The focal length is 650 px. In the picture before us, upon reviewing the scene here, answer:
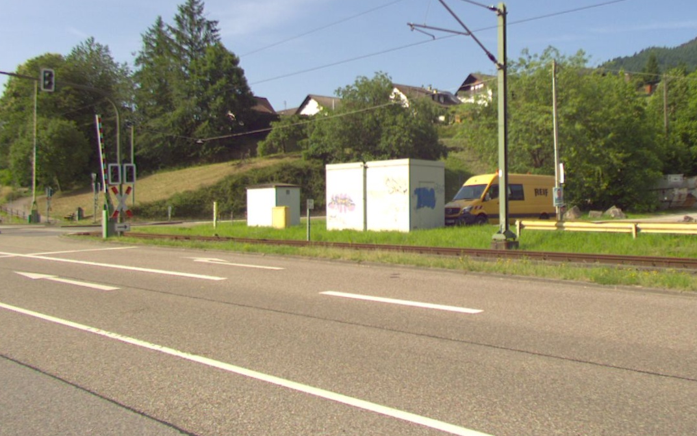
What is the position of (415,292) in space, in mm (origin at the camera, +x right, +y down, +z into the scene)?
(1095, 1177, 10525)

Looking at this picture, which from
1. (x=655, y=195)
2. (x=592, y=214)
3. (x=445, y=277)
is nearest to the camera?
(x=445, y=277)

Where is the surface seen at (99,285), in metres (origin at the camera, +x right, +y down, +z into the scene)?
(-4.79, 1.27, 12.92)

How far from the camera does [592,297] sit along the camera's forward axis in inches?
380

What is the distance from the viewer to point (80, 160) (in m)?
74.8

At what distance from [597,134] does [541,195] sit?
24.2 m

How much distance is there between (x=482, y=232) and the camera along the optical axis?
24854 mm

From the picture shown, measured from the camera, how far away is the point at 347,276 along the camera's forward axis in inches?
521

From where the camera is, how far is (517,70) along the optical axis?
48.5 metres

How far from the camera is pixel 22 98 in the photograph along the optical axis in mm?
81544

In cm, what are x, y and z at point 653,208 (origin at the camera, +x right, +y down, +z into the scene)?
(2265, -68, 4669)

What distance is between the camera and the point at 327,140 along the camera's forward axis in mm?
69796

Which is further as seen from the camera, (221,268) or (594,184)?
(594,184)

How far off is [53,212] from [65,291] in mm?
64232

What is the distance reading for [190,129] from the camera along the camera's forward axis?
262 ft

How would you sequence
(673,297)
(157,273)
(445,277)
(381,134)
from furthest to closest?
1. (381,134)
2. (157,273)
3. (445,277)
4. (673,297)

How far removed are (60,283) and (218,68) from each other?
2745 inches

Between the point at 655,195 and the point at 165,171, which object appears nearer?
the point at 655,195

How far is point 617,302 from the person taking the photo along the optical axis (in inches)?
357

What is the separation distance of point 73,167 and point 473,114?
48.2m

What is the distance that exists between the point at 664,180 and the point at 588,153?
850cm

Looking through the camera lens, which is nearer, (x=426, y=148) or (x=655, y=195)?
(x=655, y=195)

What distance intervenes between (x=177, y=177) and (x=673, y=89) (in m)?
54.3
